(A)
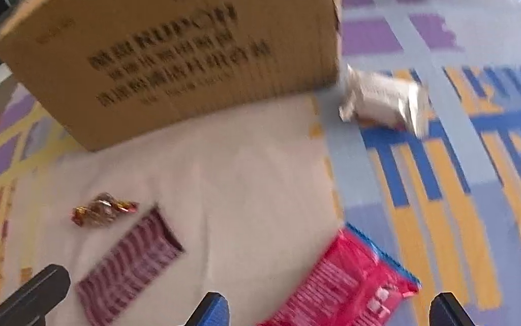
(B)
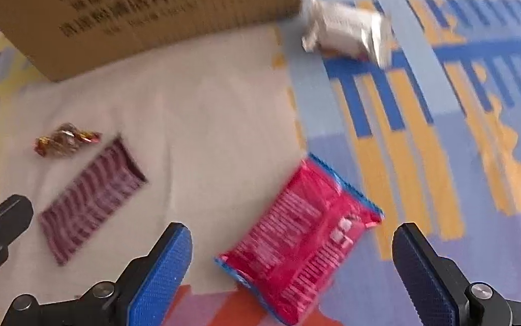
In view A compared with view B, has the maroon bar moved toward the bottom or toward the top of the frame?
toward the bottom
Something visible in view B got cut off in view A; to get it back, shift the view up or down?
down
